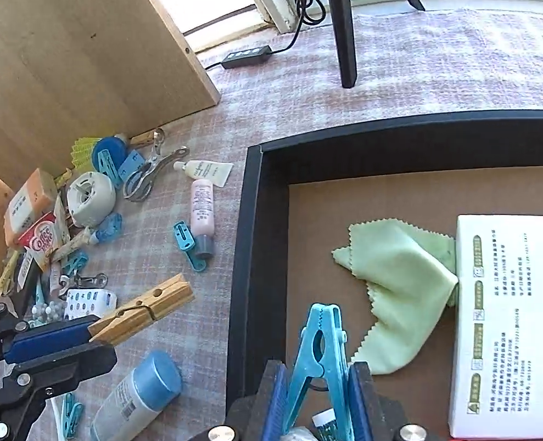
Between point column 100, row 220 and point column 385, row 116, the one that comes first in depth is point column 385, row 116.
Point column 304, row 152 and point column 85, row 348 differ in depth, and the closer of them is point column 85, row 348.
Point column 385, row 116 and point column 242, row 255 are 16 cm apart.
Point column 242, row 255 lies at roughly 20 cm from the camera.
